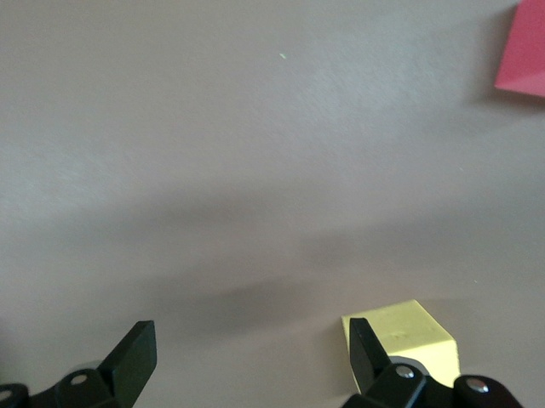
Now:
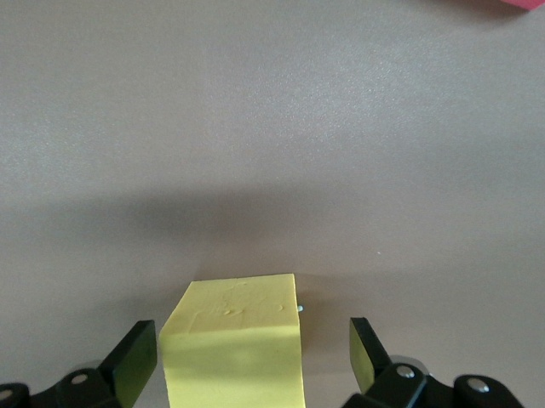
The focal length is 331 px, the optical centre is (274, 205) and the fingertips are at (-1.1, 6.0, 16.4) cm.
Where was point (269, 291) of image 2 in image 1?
[410, 317]
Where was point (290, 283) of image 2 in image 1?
[420, 308]
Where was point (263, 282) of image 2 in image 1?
[399, 310]
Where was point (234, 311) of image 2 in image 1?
[399, 336]
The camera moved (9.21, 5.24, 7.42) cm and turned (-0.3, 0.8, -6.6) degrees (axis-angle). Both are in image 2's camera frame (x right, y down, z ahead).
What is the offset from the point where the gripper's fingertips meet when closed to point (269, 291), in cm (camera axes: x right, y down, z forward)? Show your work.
Same point in image 1: (410, 317)
Lens distortion: small
Corrected for the turn = (410, 317) rotated by (0.3, -0.8, 6.6) degrees = (391, 329)
Disparity in x = 391 - 269 = 122 px
Pixels from centre = 391 - 274 = 117 px
Depth = (focal length * move right - pixels from centre * move ahead) / disparity = (331 * 9.21 - 117 * 7.42) / 122 = (3048.51 - 868.14) / 122 = 2180.37 / 122 = 17.9 cm
Right of the camera = (x - centre x) * depth / focal length = (269 - 274) * 17.9 / 331 = -0.3 cm
Down from the camera = (y - centre y) * depth / focal length = (291 - 205) * 17.9 / 331 = 4.7 cm
Offset = (right, down, depth) - fingertips = (-0.3, 4.7, 17.9) - (-1.1, 6.0, 16.4) = (0.8, -1.3, 1.5) cm
Between the fingers? no
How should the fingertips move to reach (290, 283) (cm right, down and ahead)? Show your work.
Same point in image 1: (420, 308)
Lens distortion: small
Corrected for the turn = (420, 308) rotated by (0.3, -0.8, 6.6) degrees = (402, 321)
Disparity in x = 402 - 290 = 112 px
Pixels from centre = 402 - 274 = 128 px
Depth = (focal length * move right - pixels from centre * move ahead) / disparity = (331 * 9.21 - 128 * 7.42) / 112 = (3048.51 - 949.76) / 112 = 2098.75 / 112 = 18.7 cm
Right of the camera = (x - centre x) * depth / focal length = (290 - 274) * 18.7 / 331 = 0.9 cm
Down from the camera = (y - centre y) * depth / focal length = (283 - 205) * 18.7 / 331 = 4.4 cm
Offset = (right, down, depth) - fingertips = (0.9, 4.4, 18.7) - (-1.1, 6.0, 16.4) = (2.0, -1.6, 2.3) cm
Between the fingers? no
